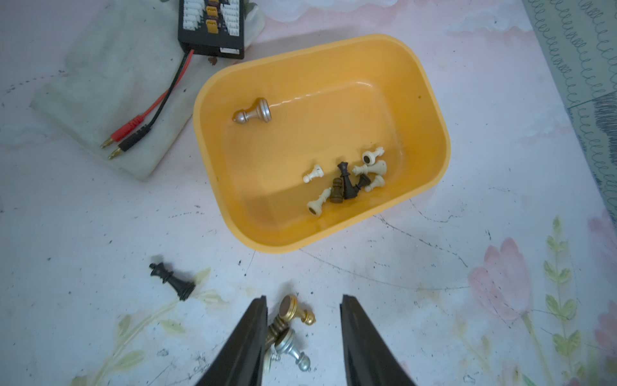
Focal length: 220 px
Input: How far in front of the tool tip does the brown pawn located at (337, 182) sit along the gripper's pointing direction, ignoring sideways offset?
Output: 17 centimetres
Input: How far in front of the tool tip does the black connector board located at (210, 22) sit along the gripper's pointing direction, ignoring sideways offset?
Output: 22 centimetres
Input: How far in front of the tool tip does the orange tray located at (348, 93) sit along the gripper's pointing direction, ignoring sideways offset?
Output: 24 centimetres
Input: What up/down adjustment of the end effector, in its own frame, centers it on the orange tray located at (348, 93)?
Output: up: 6 centimetres
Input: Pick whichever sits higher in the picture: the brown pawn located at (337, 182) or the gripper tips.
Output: the brown pawn located at (337, 182)
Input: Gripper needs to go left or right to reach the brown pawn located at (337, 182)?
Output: right
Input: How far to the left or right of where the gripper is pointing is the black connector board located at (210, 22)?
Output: left: 10 centimetres
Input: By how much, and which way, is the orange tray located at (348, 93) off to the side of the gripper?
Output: right: 6 centimetres
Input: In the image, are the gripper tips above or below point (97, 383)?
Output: above
